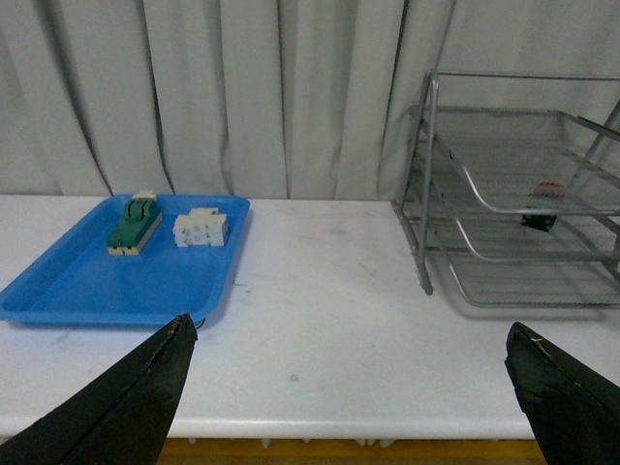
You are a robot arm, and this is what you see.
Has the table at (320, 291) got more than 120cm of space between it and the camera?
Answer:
no
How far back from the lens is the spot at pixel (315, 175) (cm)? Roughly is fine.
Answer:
73
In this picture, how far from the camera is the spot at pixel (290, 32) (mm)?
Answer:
592
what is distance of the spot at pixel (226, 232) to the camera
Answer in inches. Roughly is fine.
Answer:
25
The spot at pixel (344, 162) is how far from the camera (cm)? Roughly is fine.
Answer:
70
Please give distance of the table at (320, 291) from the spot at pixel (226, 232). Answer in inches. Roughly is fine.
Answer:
8
